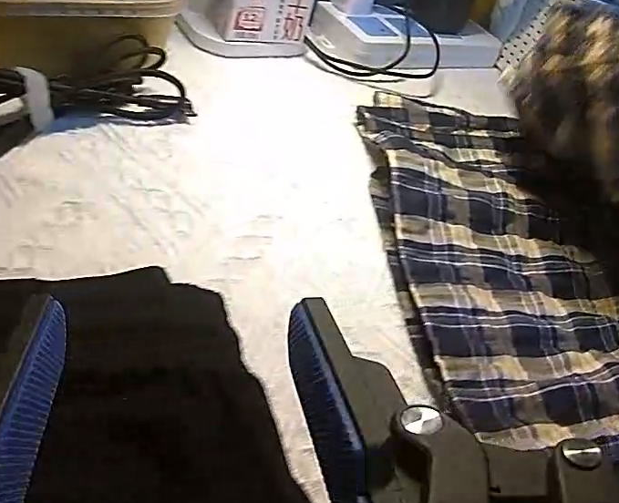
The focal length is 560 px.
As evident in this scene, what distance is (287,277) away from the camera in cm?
24.5

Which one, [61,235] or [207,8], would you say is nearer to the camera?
[61,235]

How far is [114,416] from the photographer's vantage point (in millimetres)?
153

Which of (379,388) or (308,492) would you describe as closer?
(379,388)

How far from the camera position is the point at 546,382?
22.7 centimetres

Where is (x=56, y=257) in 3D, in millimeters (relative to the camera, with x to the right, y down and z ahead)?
(-100, 4, 209)

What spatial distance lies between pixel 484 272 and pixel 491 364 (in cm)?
5.9

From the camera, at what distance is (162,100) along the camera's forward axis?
0.953 ft

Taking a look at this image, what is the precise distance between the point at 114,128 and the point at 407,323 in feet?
0.57

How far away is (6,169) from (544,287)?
276mm

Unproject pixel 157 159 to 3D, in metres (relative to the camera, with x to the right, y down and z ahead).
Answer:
(-0.075, -0.046, 0.270)

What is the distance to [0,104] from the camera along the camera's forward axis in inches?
9.44

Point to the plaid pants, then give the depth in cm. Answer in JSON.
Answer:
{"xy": [529, 261], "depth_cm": 29.4}

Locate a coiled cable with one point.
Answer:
(46,106)

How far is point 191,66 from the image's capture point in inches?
13.37

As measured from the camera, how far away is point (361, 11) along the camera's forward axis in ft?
1.38

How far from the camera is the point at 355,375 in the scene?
97 millimetres

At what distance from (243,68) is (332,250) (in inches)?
6.35

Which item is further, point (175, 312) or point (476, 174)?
point (476, 174)

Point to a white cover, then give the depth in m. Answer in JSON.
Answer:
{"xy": [182, 197], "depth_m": 0.257}
